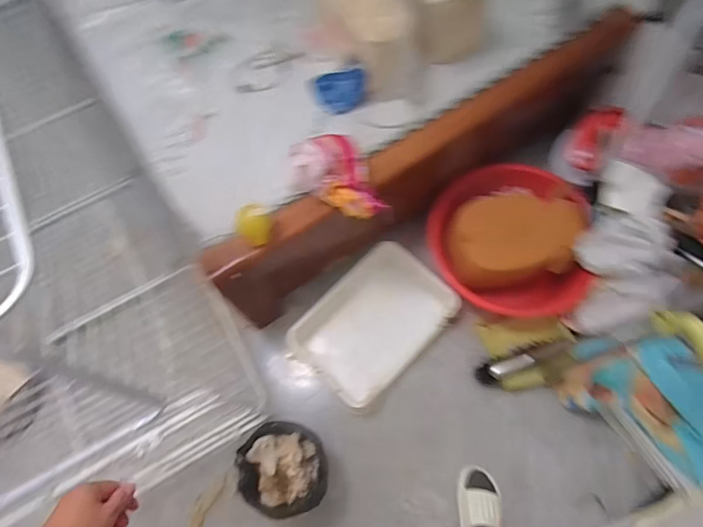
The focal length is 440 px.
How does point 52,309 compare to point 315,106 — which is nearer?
point 315,106

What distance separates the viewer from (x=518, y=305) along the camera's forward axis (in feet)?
4.96

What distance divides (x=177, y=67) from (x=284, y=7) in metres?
0.39

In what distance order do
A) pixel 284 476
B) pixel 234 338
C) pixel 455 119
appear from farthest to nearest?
1. pixel 234 338
2. pixel 455 119
3. pixel 284 476

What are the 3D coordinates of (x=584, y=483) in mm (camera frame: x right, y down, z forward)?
(711, 672, 1355)

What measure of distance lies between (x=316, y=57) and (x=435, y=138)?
438mm

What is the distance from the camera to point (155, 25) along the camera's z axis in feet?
4.55

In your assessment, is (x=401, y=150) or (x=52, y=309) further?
(x=52, y=309)

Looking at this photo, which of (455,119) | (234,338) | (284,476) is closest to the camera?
(284,476)

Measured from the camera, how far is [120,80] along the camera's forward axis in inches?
51.90

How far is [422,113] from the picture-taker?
50.66 inches

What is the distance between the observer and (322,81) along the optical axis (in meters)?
1.33

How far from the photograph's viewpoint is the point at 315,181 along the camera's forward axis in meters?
1.14

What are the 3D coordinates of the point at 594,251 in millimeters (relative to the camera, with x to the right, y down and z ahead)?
(782, -39, 1429)

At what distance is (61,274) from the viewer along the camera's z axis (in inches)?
58.77

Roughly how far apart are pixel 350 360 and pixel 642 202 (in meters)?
1.01

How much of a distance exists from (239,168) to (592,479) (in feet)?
4.58

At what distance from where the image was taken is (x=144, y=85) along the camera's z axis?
1.32 m

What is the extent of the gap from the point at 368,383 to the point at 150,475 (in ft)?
2.35

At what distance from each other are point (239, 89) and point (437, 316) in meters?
0.95

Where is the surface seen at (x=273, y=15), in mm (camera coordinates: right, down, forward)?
(-248, -794, 1418)

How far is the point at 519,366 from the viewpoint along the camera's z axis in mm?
1386

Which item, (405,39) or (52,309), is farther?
(52,309)
